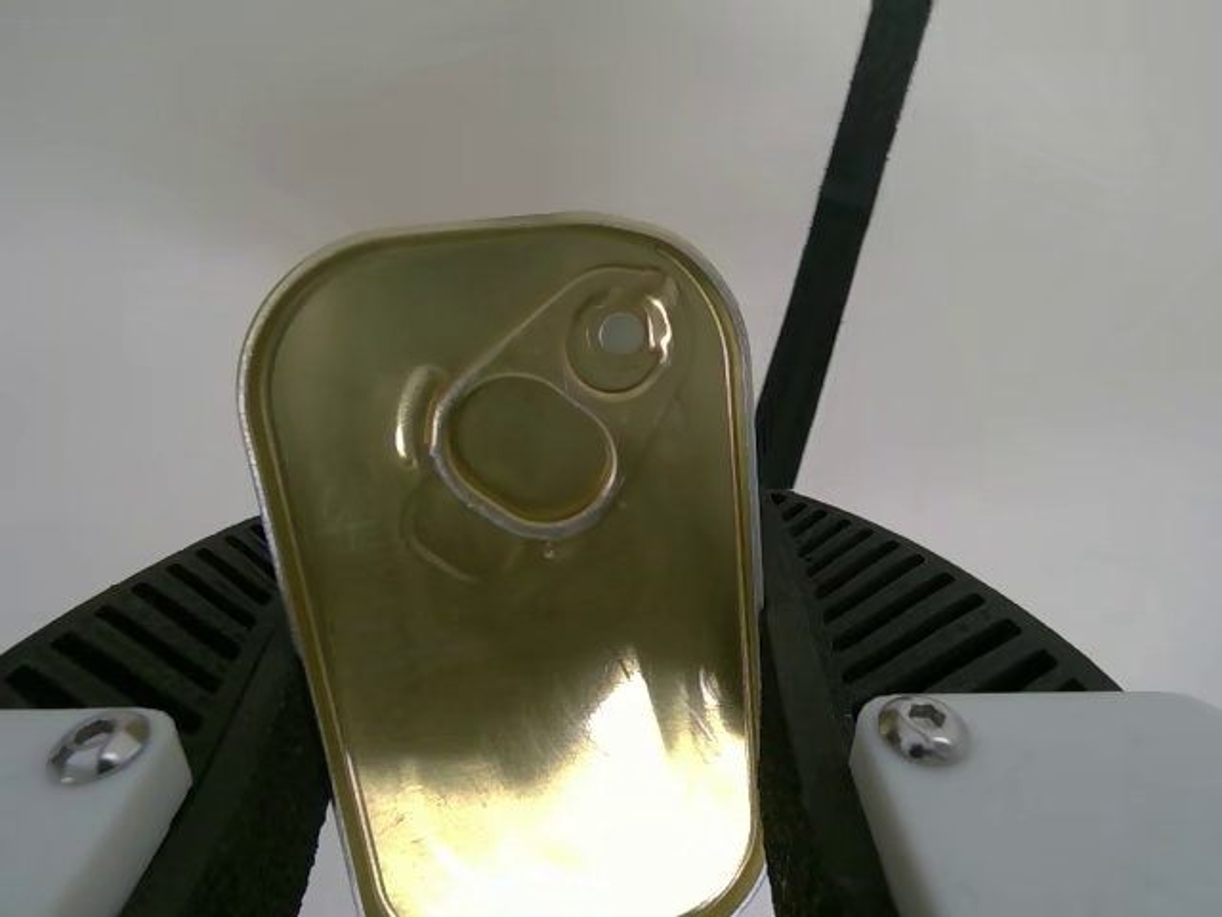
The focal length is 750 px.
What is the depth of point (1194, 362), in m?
0.27
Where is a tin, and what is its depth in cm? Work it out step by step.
Position in the image: (556, 734)
Edges: (281, 584), (758, 559)
Apparent span = √((758 − 281)² + (584 − 559)²) = 478 px
Physical span ≈ 5.5 cm
Depth = focal length × physical span / apparent span = 750 × 5.5 / 478 = 8.6 cm
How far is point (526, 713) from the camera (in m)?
0.09
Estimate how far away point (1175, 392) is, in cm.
26.6
